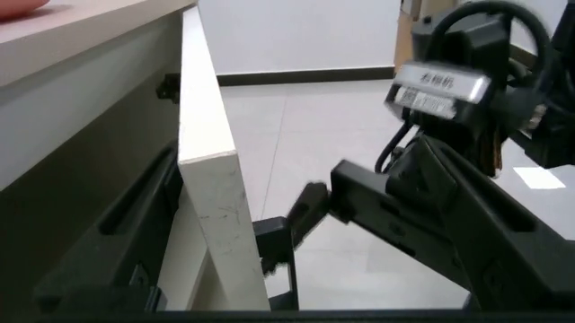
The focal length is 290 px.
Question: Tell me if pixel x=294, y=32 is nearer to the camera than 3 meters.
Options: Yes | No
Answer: Yes

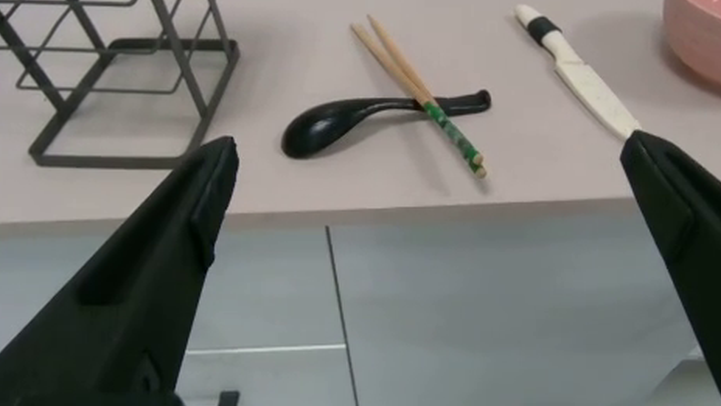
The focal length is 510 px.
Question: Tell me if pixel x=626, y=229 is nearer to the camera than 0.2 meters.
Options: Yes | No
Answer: No

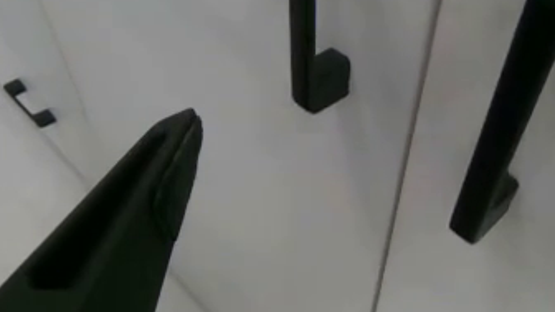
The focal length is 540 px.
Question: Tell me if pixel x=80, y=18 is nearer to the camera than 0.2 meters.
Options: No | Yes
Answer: No

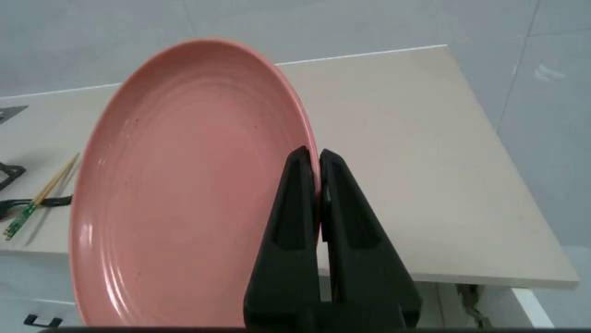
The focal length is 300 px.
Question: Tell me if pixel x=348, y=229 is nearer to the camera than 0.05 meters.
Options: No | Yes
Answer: No

